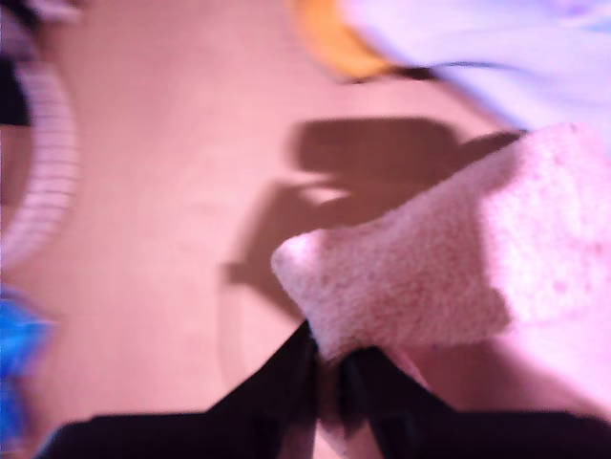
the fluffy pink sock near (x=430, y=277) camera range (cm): 13
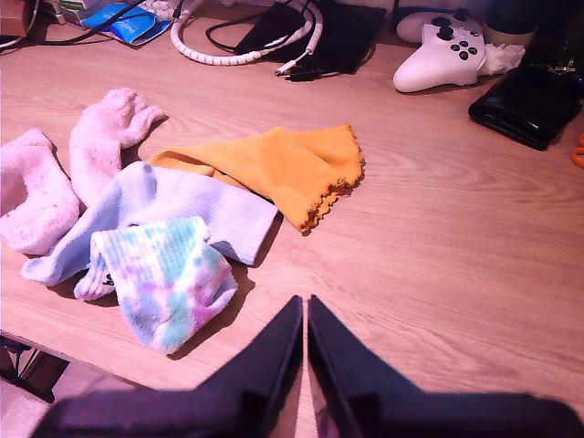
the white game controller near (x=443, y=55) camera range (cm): 49
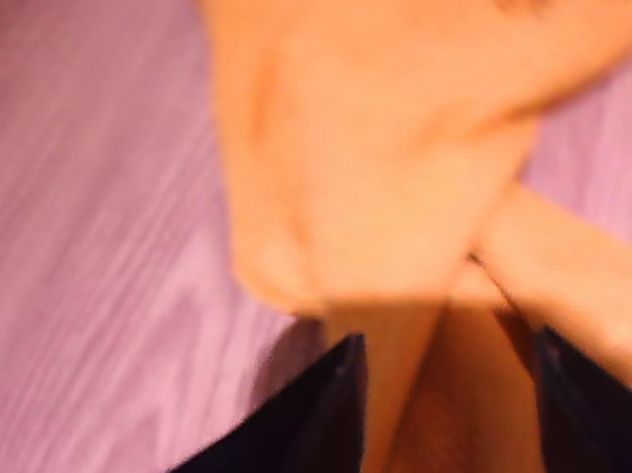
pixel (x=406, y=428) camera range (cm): 18
